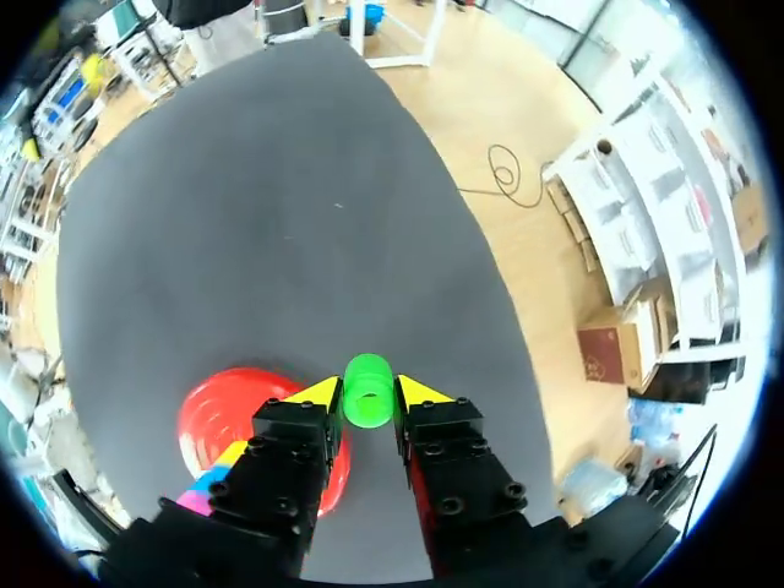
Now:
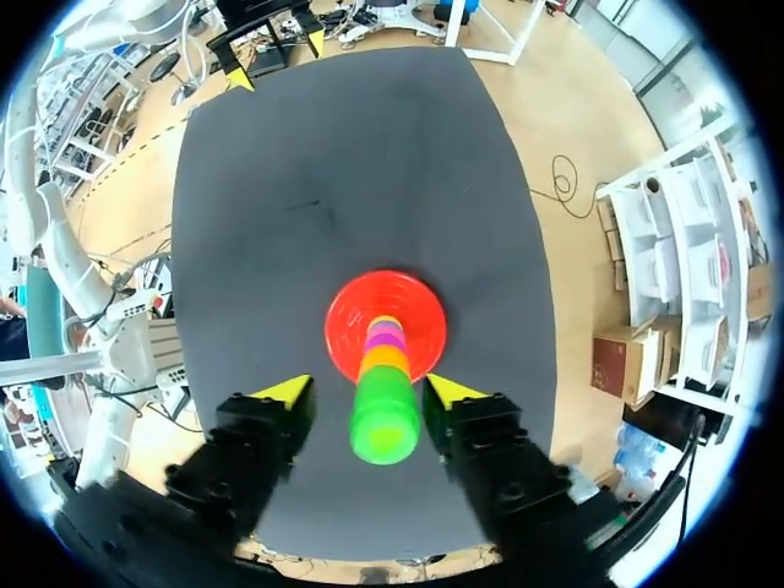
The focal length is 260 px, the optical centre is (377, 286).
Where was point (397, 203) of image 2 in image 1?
[234, 255]
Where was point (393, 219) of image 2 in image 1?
[232, 281]
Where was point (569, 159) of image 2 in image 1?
[505, 148]
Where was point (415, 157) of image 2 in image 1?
[258, 177]
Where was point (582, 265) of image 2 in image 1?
[545, 257]
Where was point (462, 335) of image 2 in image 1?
[376, 439]
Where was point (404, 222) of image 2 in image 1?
[246, 281]
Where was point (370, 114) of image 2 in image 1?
[209, 139]
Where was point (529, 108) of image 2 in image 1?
[451, 104]
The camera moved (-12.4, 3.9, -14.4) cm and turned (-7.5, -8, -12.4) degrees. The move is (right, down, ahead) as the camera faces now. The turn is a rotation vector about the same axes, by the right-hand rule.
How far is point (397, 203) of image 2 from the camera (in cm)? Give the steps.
In image 1: (234, 255)
Lens distortion: too large to triangulate
Depth by eye ≈ 37.8 cm
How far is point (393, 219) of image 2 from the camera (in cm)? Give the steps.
In image 1: (232, 281)
Lens distortion: too large to triangulate
Depth by eye ≈ 37.7 cm
